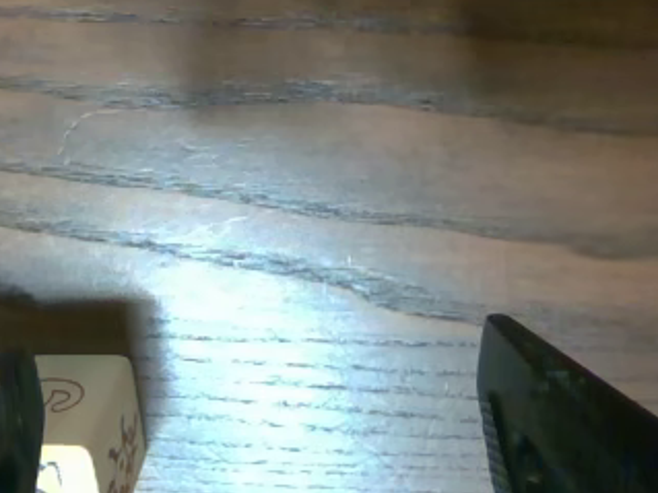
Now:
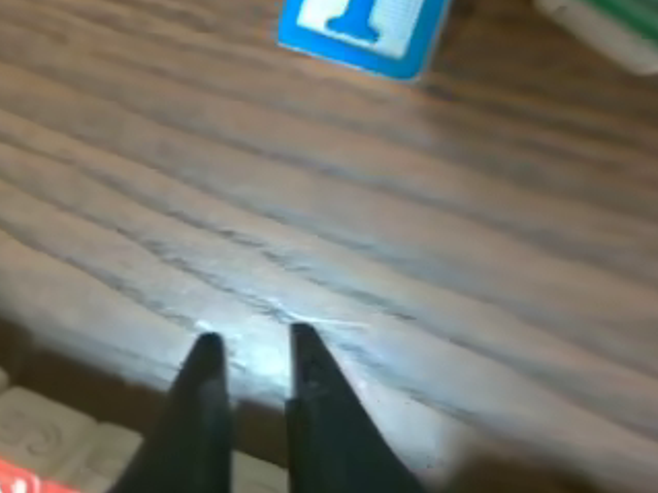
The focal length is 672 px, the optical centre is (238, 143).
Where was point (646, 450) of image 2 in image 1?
[46, 245]
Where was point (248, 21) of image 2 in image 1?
out of view
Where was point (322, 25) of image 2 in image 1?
out of view
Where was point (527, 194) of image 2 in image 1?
out of view
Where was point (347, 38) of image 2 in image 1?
out of view
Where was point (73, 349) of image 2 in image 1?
out of view
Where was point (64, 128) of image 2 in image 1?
out of view
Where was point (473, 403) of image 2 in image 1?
out of view
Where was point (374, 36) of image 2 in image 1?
out of view
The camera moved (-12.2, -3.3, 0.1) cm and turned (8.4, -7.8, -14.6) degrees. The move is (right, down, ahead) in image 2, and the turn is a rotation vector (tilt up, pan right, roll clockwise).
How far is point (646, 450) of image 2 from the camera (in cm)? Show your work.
In image 1: (46, 245)
Lens distortion: small
Corrected for the turn = (46, 245) rotated by (-8.4, 7.8, 14.6) degrees = (105, 302)
Shift in x = 105 - 646 = -541 px
Pixels from centre = 105 - 238 = -133 px
Depth = (focal length · move right - pixels from centre · move ahead) / shift = (672 · (-12.2) - (-133) · 0.1) / (-541) = (-8198.4 - (-13.3)) / (-541) = -8185.1 / (-541) = 15.1 cm
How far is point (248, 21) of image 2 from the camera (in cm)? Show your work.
In image 1: out of view, so can't triangulate
Depth by eye ≈ 16.9 cm
